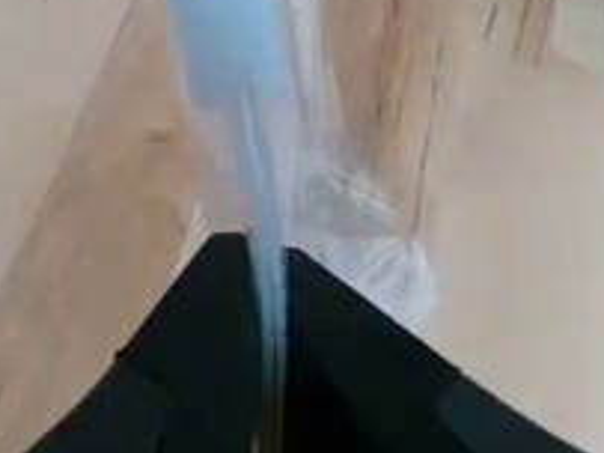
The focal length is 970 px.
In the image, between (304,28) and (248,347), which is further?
(304,28)

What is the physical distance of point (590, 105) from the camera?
1.377 ft

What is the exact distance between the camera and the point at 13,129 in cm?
27.4

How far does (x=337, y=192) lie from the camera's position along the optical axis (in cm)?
33.0

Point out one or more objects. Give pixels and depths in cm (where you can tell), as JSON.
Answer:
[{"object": "clear plastic bag", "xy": [227, 22]}, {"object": "table", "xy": [584, 230], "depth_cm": 38.8}]

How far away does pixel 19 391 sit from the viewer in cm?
25.0

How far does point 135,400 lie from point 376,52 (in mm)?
309

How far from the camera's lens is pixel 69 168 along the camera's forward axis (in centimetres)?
28.0

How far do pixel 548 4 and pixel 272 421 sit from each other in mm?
375

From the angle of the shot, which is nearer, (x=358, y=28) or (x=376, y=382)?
(x=376, y=382)

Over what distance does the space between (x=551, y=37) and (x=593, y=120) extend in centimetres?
4.0

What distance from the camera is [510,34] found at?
41.1 centimetres

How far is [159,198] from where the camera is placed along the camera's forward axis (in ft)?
0.96

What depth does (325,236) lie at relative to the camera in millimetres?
321

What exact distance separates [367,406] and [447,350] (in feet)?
0.86

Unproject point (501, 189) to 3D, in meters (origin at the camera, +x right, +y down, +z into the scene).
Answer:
(0.073, -0.015, 0.373)

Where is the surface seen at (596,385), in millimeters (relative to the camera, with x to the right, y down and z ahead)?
(101, 54, 360)

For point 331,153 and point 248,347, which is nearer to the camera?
point 248,347
